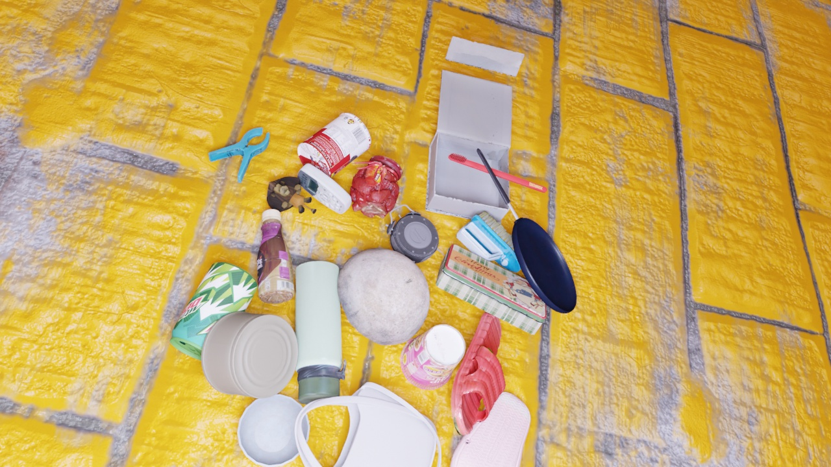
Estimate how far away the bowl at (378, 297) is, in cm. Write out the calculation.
Edges: (385, 248), (385, 345)
Actual span across the view ~ 16.6 cm
Span in pixels = 345 - 248 = 97 px
Focal length ~ 600 px
Depth = focal length * actual span / span in pixels = 600 * 16.6 / 97 = 102.7 cm
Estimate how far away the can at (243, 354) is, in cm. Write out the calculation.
Edges: (201, 354), (297, 354)
Actual span across the view ~ 14.7 cm
Span in pixels = 297 - 201 = 96 px
Depth = focal length * actual span / span in pixels = 600 * 14.7 / 96 = 91.9 cm
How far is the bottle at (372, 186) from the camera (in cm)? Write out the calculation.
Edges: (381, 155), (381, 218)
Actual span across the view ~ 11.8 cm
Span in pixels = 218 - 155 = 63 px
Depth = focal length * actual span / span in pixels = 600 * 11.8 / 63 = 112.4 cm
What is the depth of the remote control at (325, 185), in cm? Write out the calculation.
Edges: (300, 169), (348, 209)
Actual span across the view ~ 11.7 cm
Span in pixels = sqrt((348 - 300)**2 + (209 - 169)**2) = 62 px
Depth = focal length * actual span / span in pixels = 600 * 11.7 / 62 = 113.2 cm
